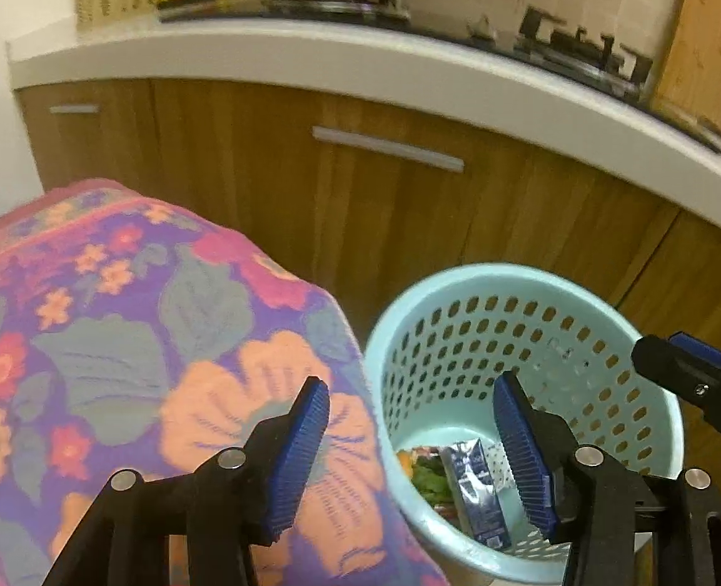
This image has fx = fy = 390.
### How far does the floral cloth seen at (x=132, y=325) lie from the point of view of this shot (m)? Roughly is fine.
0.19 m or so.

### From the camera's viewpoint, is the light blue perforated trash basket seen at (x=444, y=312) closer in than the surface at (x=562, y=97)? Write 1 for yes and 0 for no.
0

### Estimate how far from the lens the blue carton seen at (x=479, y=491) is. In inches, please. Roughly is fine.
Somewhere near 14 in.

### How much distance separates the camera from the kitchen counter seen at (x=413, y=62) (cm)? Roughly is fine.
26 cm from the camera.

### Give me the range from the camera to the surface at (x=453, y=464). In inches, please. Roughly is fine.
It's roughly 14 in from the lens.

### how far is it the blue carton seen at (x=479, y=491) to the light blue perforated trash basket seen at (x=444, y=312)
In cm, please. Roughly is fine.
Best guess: 19 cm.

